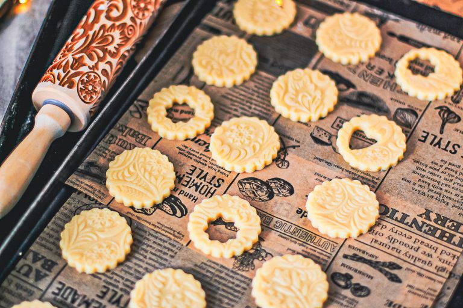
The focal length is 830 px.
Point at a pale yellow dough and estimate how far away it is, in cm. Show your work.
Location: (228, 214)
Endpoints: (187, 227), (260, 224)
Apparent size = √((260 - 187)² + (227 - 224)²) = 73 px
Real size ≈ 6.0 cm
Distance from the camera = focal length × real size / apparent size = 830 × 6.0 / 73 = 68.2 cm
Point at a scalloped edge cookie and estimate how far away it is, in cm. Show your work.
Location: (331, 213)
Endpoints: (305, 207), (378, 208)
Apparent size = √((378 - 305)² + (208 - 207)²) = 73 px
Real size ≈ 6.2 cm
Distance from the camera = focal length × real size / apparent size = 830 × 6.2 / 73 = 70.5 cm
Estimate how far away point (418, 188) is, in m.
0.723
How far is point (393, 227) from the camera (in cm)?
69.9
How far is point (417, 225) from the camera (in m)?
0.701
